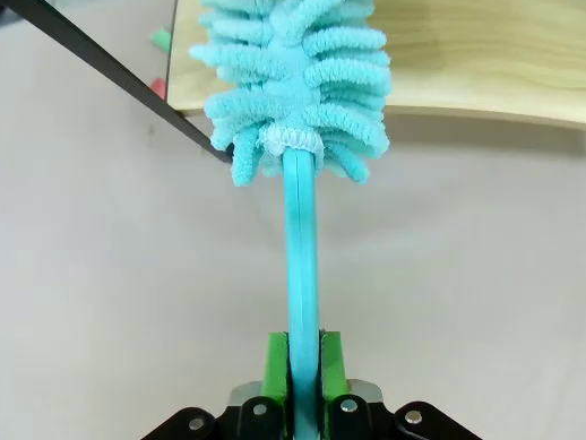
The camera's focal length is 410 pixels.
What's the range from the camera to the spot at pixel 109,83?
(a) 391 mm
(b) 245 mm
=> a
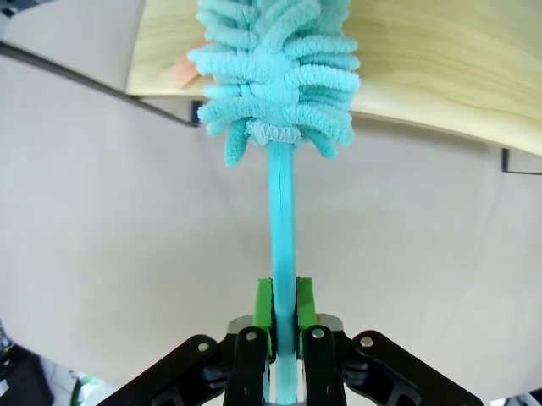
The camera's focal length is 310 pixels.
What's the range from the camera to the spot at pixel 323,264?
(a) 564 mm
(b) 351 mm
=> b
